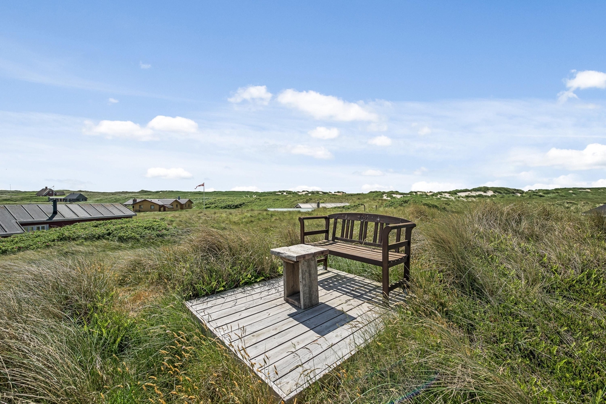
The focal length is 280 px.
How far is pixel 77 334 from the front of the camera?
9.34 ft

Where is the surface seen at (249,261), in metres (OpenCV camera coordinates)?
(-0.98, 1.11, 5.09)

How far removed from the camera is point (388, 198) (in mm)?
24031

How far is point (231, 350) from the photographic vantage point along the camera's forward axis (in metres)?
2.76

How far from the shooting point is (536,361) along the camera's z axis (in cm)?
212

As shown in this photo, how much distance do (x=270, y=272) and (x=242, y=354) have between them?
253cm

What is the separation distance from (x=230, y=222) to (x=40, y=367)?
35.7 feet

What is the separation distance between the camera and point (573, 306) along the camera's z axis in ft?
8.65

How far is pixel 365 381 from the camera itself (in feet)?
6.85

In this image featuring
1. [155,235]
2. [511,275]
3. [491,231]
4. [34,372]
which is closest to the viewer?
[34,372]

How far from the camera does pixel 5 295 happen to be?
3209 mm

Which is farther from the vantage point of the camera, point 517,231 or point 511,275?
point 517,231

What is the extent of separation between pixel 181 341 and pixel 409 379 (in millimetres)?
2530

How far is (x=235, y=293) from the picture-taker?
439 centimetres

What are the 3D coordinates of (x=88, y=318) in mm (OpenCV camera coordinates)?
(-2712, 1477, 3484)

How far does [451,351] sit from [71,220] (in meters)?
25.9

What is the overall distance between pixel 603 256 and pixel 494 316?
7.22 ft

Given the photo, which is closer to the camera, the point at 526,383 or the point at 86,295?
the point at 526,383

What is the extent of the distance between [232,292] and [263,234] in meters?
2.30

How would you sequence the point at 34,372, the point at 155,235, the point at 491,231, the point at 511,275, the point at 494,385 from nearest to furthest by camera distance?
1. the point at 494,385
2. the point at 34,372
3. the point at 511,275
4. the point at 491,231
5. the point at 155,235

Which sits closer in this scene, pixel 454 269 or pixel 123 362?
pixel 123 362

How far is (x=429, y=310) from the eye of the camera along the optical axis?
292 centimetres

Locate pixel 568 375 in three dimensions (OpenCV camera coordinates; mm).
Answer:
(1789, 1167, 1857)
